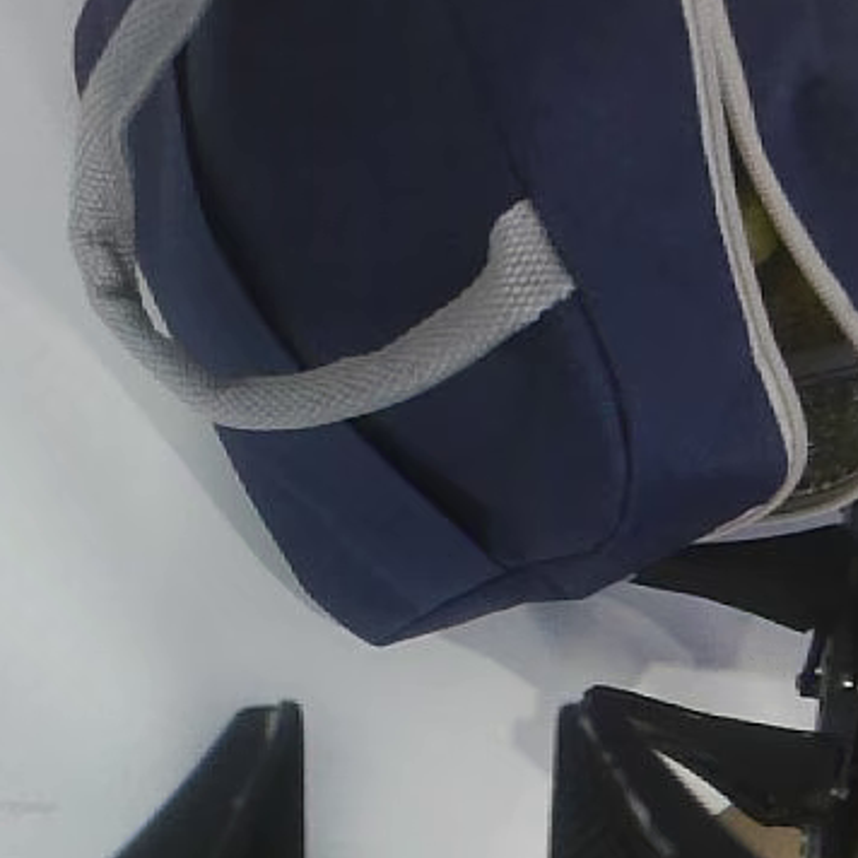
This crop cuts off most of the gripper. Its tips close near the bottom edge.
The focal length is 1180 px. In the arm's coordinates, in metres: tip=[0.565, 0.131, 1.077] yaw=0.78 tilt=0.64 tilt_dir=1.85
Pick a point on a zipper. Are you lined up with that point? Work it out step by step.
Zipper: pixel (717, 61)
Spot straight below the gripper: (119, 739)
Offset right in the image ≈ 0.094 m
Offset up in the image ≈ 0.146 m
Image right, in the arm's axes = (cos(yaw), sin(yaw)) = (cos(0.78), sin(0.78)) = (0.711, 0.703)
Image up, in the arm's axes = (-sin(yaw), cos(yaw)) = (-0.703, 0.711)
Move = offset right * image right + offset up * image up = 0.094 * (0.711, 0.703) + 0.146 * (-0.703, 0.711) = (-0.036, 0.170) m
Target = tip + move = (0.565, 0.131) + (-0.036, 0.170) = (0.529, 0.301) m
Length of the move = sqrt((-0.036)^2 + 0.170^2) = 0.174 m
Lined up (within 0.02 m)? 0.174 >= 0.02, so no
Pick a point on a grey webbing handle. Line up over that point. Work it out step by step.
Grey webbing handle: pixel (524, 278)
Spot straight below the gripper: (119, 739)
Offset right in the image ≈ 0.046 m
Offset up in the image ≈ 0.091 m
Image right, in the arm's axes = (cos(yaw), sin(yaw)) = (cos(0.78), sin(0.78)) = (0.711, 0.703)
Image up, in the arm's axes = (-sin(yaw), cos(yaw)) = (-0.703, 0.711)
Move = offset right * image right + offset up * image up = 0.046 * (0.711, 0.703) + 0.091 * (-0.703, 0.711) = (-0.031, 0.097) m
Target = tip + move = (0.565, 0.131) + (-0.031, 0.097) = (0.534, 0.228) m
Length of the move = sqrt((-0.031)^2 + 0.097^2) = 0.102 m
Already lined up (within 0.02 m)? 0.102 >= 0.02, so no
